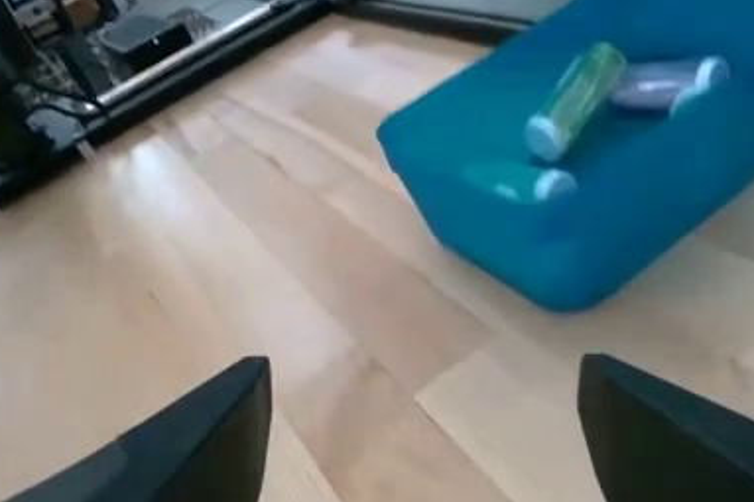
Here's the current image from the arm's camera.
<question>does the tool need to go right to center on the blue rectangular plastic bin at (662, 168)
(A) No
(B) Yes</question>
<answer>(B)</answer>
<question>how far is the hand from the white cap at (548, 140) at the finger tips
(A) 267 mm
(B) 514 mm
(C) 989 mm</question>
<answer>(A)</answer>
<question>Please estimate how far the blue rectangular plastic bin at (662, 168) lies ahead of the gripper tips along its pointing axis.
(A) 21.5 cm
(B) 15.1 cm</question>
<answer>(B)</answer>
